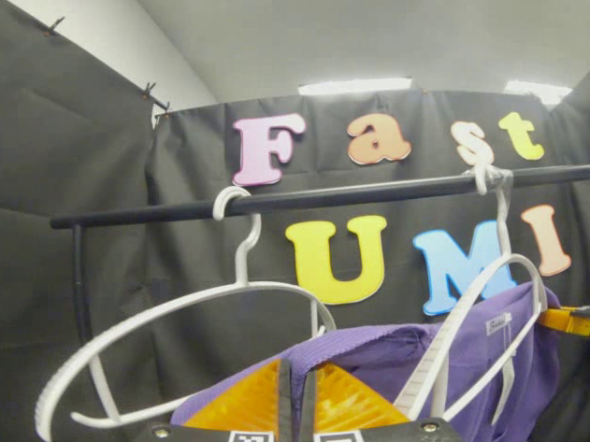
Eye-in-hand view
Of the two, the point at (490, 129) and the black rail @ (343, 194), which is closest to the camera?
the black rail @ (343, 194)
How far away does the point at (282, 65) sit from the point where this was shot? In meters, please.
~2.503 meters
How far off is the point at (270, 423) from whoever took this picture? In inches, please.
~3.1 inches
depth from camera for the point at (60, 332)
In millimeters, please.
~567 millimeters
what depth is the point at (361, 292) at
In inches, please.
~33.9 inches
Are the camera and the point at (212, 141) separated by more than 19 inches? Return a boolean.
true
